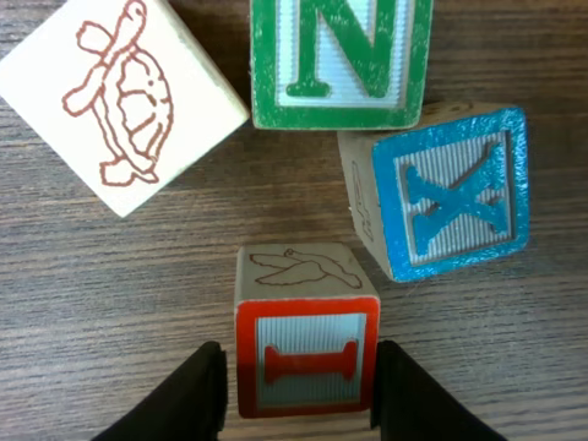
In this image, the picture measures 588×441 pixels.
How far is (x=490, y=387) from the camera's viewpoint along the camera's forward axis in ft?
0.427

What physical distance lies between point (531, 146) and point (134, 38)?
0.325ft

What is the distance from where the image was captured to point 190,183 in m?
0.100

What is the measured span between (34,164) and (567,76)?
0.135 metres

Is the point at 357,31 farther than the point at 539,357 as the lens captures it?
No

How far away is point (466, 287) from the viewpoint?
0.117 m

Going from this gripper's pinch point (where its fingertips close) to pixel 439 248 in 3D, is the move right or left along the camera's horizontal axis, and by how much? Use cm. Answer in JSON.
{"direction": "right", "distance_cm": 2.7}

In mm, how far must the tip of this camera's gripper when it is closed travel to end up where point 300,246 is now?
29

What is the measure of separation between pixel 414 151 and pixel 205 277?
6.5 centimetres

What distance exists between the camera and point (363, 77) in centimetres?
6.7

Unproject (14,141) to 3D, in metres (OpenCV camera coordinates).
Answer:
(-0.065, -0.018, 0.093)

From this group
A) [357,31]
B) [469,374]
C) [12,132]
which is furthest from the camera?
[469,374]

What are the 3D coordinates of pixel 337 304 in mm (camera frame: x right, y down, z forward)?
(9, 17, 81)

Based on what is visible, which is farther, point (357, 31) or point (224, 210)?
point (224, 210)

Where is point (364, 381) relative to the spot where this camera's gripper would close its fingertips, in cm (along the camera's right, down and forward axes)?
(1.4, 0.1, -1.0)

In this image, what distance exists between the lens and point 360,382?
0.085m

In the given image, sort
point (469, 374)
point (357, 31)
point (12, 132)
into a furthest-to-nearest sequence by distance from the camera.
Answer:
point (469, 374) > point (12, 132) > point (357, 31)

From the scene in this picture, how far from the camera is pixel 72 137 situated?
2.60 inches

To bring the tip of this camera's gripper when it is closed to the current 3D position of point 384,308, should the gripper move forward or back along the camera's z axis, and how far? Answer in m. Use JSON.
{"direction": "forward", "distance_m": 0.021}

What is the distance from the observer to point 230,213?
10.4 cm

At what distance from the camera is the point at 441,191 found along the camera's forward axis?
74 millimetres

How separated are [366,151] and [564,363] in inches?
4.46

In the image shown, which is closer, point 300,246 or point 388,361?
point 388,361

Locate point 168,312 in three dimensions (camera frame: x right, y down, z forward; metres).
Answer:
(-0.035, 0.026, 0.111)

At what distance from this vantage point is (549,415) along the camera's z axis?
137 mm

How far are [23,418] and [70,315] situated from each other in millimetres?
38

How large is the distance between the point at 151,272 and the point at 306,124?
0.207ft
